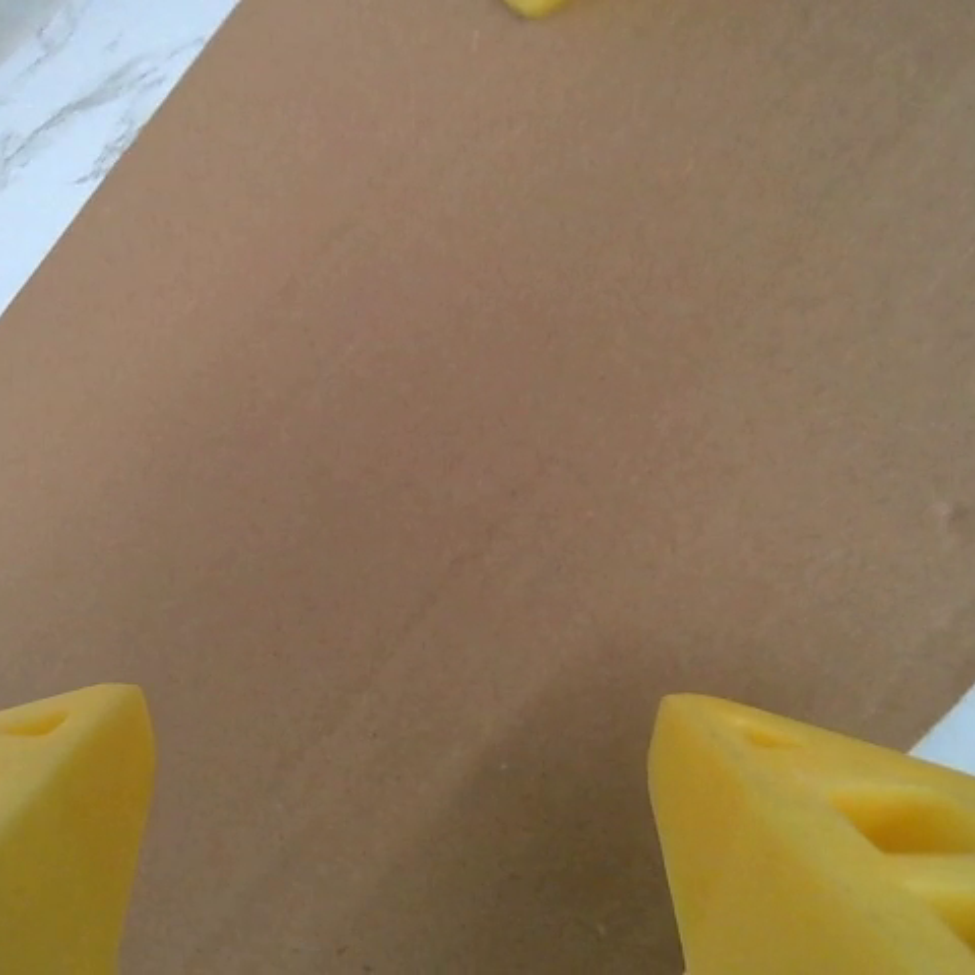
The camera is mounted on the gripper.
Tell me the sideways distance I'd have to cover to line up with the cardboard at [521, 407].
0.019 m to the right
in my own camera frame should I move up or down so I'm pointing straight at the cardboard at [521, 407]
Up
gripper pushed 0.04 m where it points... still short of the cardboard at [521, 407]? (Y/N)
Y
